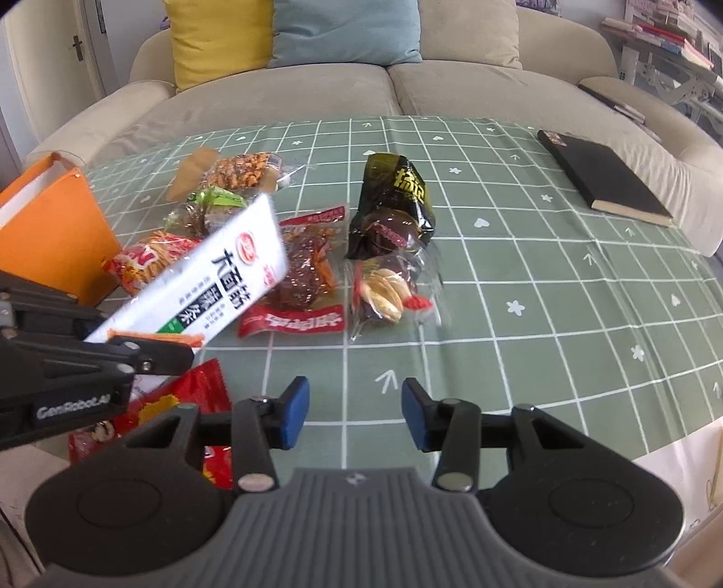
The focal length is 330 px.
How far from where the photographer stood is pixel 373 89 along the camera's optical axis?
0.59 metres

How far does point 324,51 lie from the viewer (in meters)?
0.74

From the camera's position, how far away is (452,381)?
0.611 feet

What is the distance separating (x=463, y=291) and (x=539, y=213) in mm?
144

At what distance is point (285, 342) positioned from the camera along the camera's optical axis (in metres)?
0.21

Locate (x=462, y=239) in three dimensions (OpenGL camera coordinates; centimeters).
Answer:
(8.6, 5.3, -26.6)

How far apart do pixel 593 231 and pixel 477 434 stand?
304mm

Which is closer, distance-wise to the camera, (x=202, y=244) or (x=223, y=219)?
(x=202, y=244)

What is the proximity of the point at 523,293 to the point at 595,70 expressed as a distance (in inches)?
53.14

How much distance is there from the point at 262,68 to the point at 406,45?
44.3cm

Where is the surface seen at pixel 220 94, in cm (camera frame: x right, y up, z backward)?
(-31.8, 49.1, -63.4)

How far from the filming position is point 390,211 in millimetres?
239

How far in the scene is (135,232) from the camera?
307 millimetres

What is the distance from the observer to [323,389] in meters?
0.19

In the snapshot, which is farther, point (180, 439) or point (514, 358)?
point (514, 358)

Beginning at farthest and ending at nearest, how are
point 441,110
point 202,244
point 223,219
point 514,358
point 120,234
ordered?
1. point 441,110
2. point 120,234
3. point 223,219
4. point 514,358
5. point 202,244

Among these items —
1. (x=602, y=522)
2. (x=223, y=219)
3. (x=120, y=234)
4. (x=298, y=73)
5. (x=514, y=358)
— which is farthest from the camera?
(x=298, y=73)

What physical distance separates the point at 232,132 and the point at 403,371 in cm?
48.1

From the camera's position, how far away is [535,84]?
2.024 ft

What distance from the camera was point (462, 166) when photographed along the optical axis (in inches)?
13.78

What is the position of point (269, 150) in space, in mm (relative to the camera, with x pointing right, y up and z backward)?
(-115, 203, -403)

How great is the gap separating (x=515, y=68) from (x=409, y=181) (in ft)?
3.22

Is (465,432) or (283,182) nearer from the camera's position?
(465,432)
